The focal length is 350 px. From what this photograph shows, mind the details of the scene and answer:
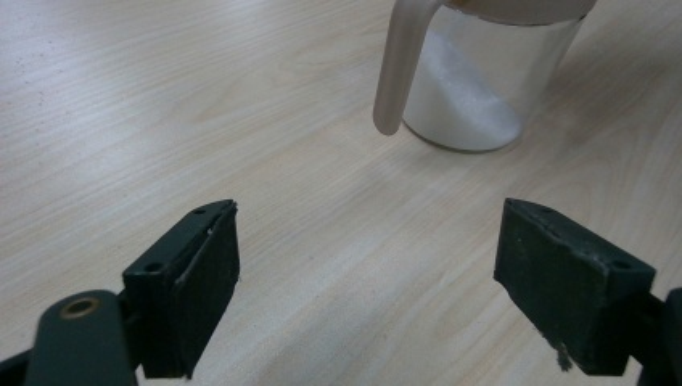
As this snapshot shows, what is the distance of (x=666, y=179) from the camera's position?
0.196 meters

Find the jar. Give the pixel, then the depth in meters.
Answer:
(483, 79), 0.169 meters

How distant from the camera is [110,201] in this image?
17.0 cm

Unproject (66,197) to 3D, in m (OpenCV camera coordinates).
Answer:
(-0.135, 0.002, 0.171)

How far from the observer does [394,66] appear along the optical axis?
15.3 centimetres

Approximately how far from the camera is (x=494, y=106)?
0.181 m

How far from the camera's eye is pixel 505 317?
5.62 inches

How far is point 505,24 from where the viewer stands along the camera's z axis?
14.5 cm

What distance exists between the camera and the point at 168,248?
70 mm

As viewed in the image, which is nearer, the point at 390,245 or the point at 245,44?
the point at 390,245

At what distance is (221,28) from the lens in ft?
0.941

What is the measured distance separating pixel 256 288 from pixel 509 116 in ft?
0.512

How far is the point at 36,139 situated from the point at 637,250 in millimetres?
320

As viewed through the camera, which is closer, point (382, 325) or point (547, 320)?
point (547, 320)

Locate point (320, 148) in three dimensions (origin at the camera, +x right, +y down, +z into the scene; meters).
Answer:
(-0.012, -0.026, 0.201)

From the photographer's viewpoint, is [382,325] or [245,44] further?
[245,44]

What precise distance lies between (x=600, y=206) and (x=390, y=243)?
11.7 centimetres

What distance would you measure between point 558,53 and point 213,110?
19.3 centimetres
